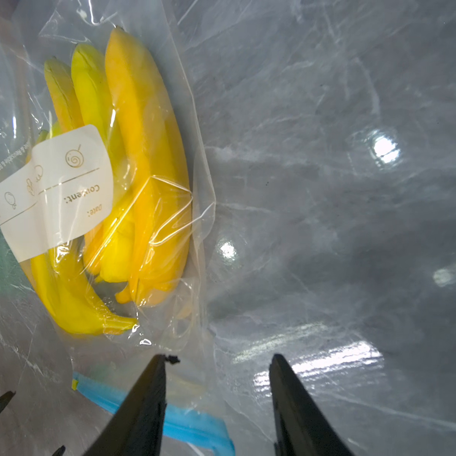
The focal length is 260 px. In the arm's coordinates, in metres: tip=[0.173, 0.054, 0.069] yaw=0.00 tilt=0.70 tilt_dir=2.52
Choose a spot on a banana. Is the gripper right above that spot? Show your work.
Banana: pixel (151, 136)
Where the gripper would land: (281, 310)
Offset right in the picture: about -0.074 m
Offset up in the picture: about 0.094 m
Picture right, in the arm's axes = (cos(yaw), sin(yaw)) = (cos(0.00), sin(0.00)) = (1.000, 0.000)
Picture up, in the arm's axes = (-sin(yaw), cos(yaw)) = (0.000, 1.000)
Move = offset right * picture right + offset up * picture up = -0.074 * (1.000, 0.000) + 0.094 * (0.000, 1.000) = (-0.074, 0.094) m
New position = tip + move = (0.173, 0.054) + (-0.074, 0.094) = (0.099, 0.148) m
Length of the move = sqrt((-0.074)^2 + 0.094^2) = 0.120 m
Lined up (within 0.02 m)? 0.120 >= 0.02, so no
